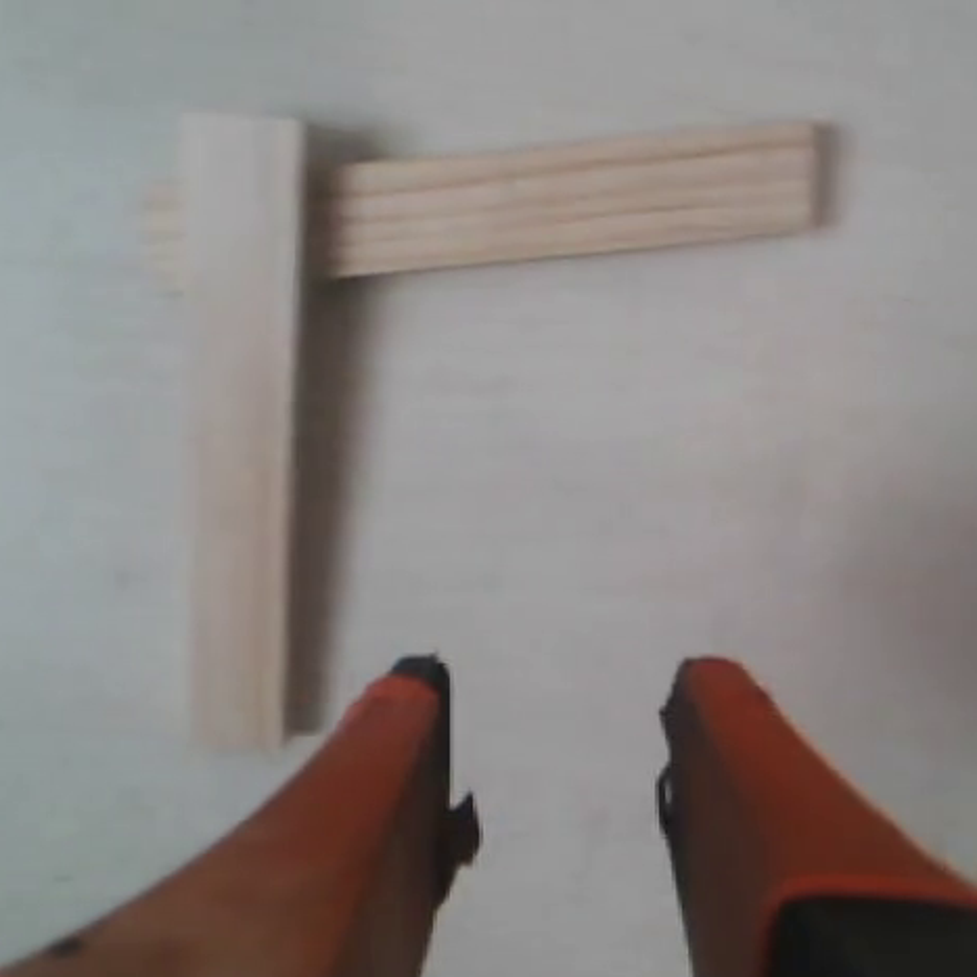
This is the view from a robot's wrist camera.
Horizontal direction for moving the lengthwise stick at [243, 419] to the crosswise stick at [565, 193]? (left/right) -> right
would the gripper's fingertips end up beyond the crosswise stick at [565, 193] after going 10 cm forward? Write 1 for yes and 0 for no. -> 1
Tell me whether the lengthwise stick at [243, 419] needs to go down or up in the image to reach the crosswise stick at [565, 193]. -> up
